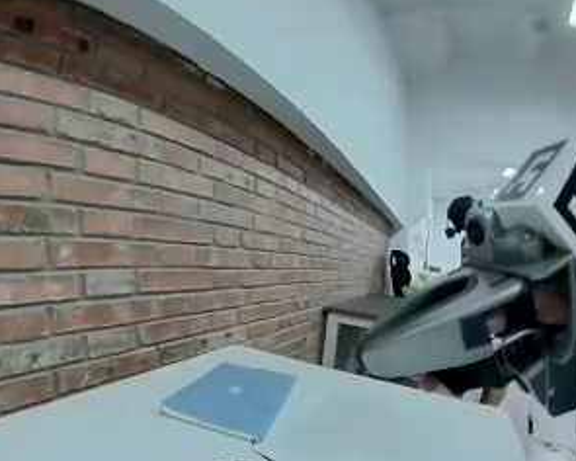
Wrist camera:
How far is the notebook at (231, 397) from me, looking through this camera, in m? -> 0.388 metres
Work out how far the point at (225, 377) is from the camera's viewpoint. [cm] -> 45.5 centimetres
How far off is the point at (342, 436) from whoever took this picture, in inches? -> 12.5 inches
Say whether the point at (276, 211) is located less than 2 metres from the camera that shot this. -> yes
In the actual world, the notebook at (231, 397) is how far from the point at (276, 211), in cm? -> 76.5 centimetres
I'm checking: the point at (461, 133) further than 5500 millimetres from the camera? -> no
